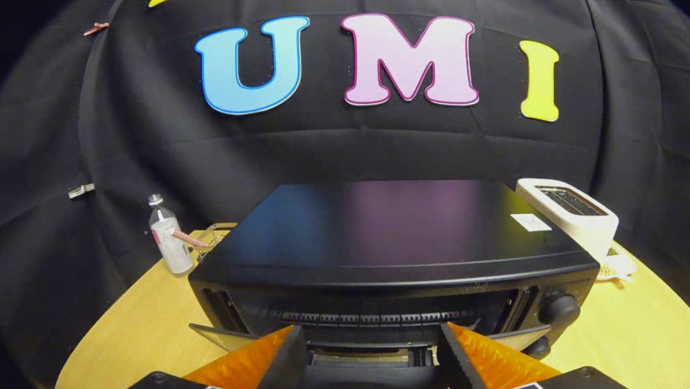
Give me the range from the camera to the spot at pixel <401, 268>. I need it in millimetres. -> about 175mm
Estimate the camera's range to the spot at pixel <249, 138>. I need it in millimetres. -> about 681mm
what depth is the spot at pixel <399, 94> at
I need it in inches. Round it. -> about 25in
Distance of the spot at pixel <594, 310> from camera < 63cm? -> yes
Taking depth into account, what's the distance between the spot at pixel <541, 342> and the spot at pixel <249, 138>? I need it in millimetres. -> about 741mm
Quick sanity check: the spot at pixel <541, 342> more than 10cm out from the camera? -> yes
